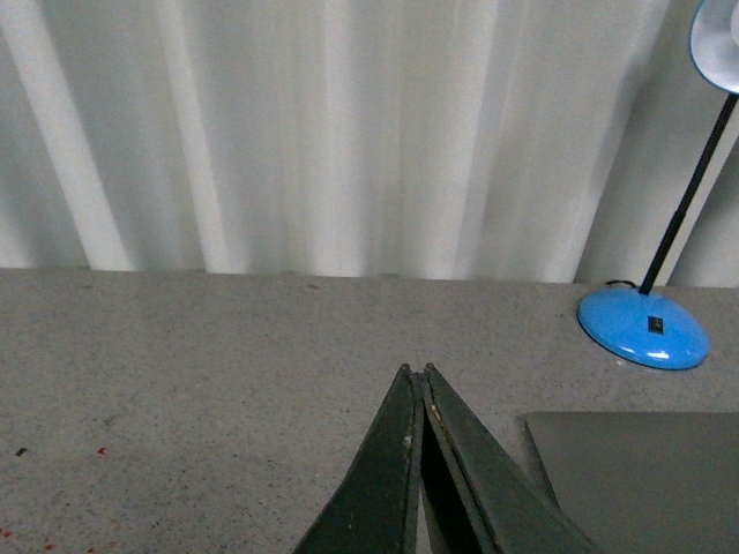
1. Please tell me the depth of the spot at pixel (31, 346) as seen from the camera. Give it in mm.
473 mm.
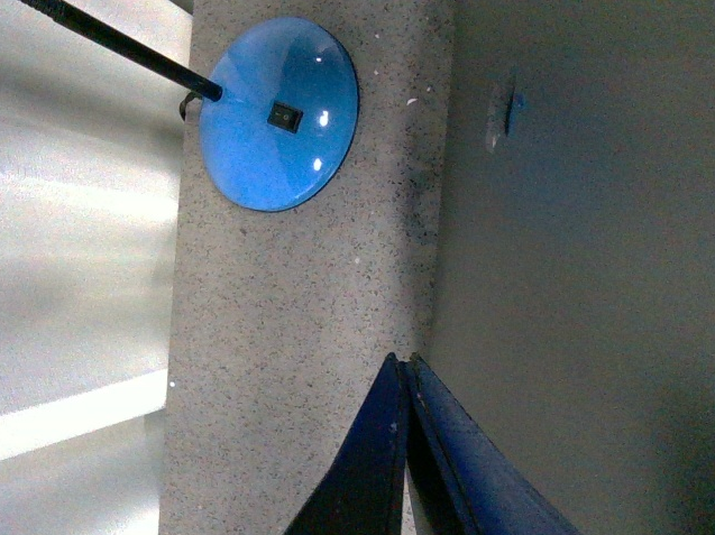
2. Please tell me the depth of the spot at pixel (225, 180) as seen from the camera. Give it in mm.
338 mm.
